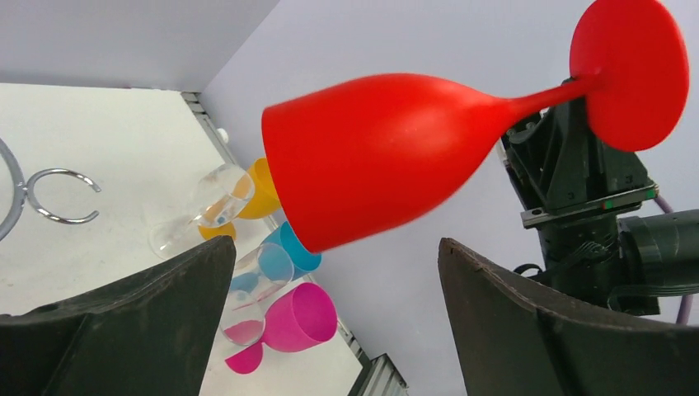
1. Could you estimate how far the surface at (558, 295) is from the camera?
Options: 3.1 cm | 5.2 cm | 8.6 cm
8.6 cm
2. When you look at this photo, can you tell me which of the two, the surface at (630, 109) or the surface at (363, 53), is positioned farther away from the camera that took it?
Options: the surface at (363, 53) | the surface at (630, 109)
the surface at (363, 53)
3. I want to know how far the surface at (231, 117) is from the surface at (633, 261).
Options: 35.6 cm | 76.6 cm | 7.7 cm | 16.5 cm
76.6 cm
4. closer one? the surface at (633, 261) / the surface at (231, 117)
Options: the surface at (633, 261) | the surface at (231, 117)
the surface at (633, 261)
